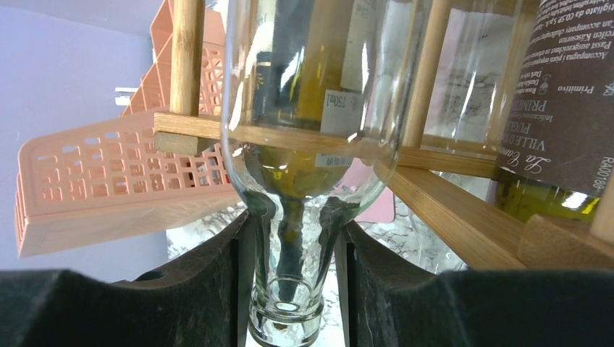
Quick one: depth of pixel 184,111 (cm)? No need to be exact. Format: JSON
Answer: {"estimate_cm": 14}
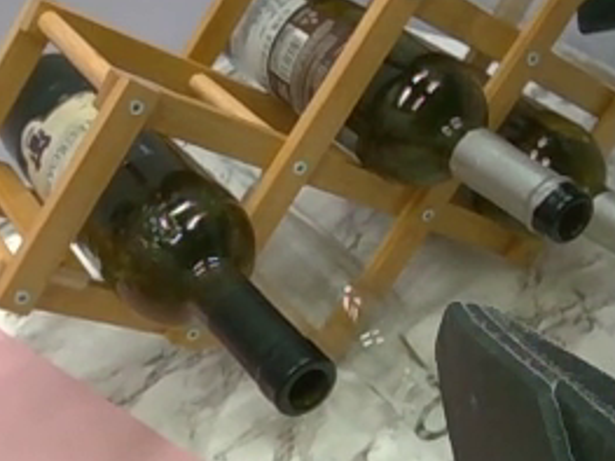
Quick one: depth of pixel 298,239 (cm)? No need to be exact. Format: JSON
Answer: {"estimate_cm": 59}
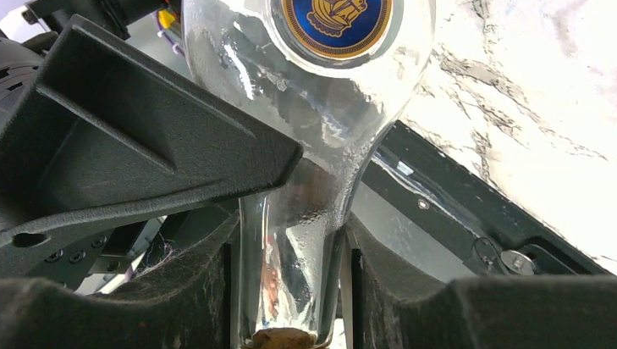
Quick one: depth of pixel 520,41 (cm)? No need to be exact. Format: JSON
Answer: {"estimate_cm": 20}
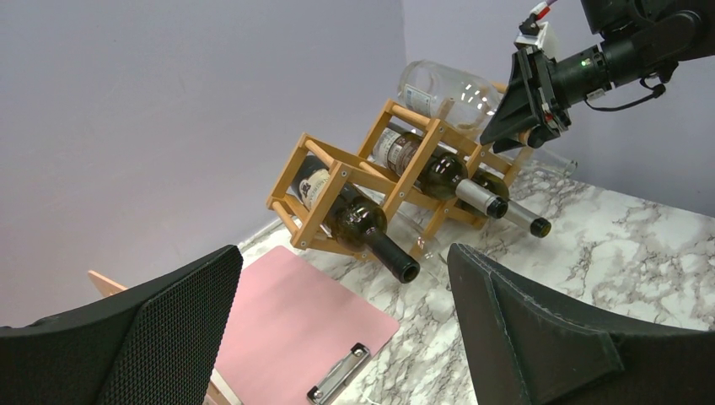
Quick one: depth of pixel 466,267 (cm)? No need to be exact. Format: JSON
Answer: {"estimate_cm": 13}
